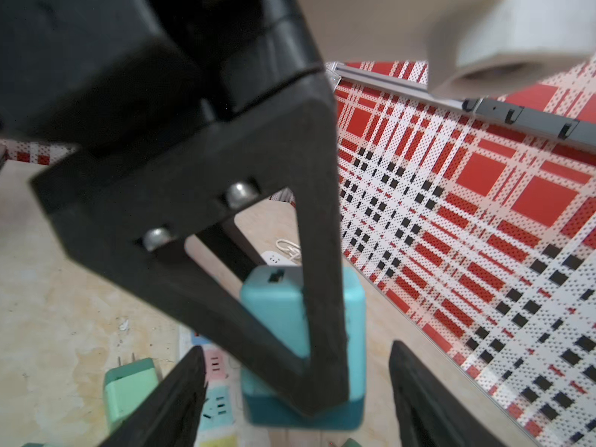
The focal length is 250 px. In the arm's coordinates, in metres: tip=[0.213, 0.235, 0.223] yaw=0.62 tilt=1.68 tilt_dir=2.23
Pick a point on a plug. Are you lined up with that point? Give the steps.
Plug: pixel (272, 309)
Where the gripper would land if it went straight down: (291, 360)
Gap right in the image ≈ -0.017 m
Gap up in the image ≈ -0.012 m (as if seen from straight overhead; perspective puts the point's pixel above the landing spot)
Image right, in the arm's axes = (cos(yaw), sin(yaw)) = (cos(0.62), sin(0.62)) = (0.814, 0.581)
Image up, in the arm's axes = (-sin(yaw), cos(yaw)) = (-0.581, 0.814)
Move = gap right × image right + gap up × image up = -0.017 × (0.814, 0.581) + (-0.012) × (-0.581, 0.814) = (-0.007, -0.020) m
New position = tip + move = (0.213, 0.235) + (-0.007, -0.020) = (0.206, 0.215) m
Distance to move = √((-0.007)² + (-0.020)²) = 0.021 m
Lined up (within 0.02 m)? 0.021 ≥ 0.02, so no
